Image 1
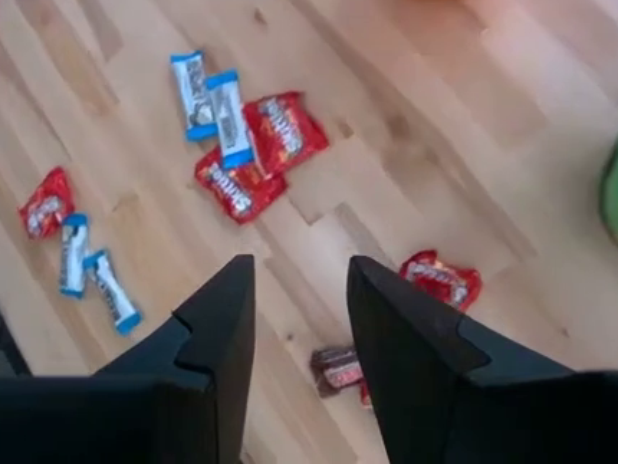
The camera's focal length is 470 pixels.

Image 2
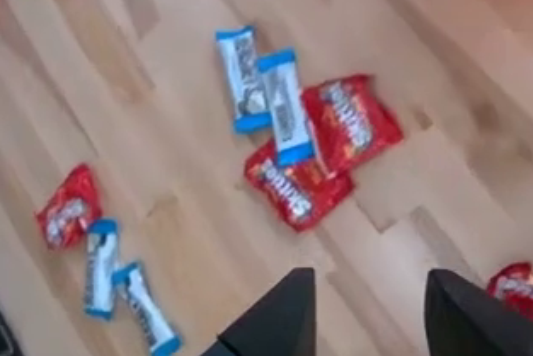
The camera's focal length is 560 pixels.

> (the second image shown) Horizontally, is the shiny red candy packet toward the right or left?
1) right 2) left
2)
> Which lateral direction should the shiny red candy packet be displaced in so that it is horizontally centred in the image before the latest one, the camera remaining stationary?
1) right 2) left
1)
